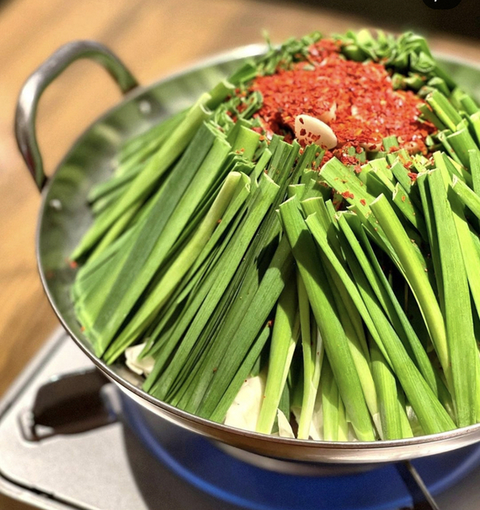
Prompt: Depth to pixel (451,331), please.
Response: About 31.8cm.

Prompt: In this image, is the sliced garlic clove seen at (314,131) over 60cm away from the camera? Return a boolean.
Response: False

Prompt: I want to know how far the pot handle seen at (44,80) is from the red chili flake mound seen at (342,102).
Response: About 15.2cm.

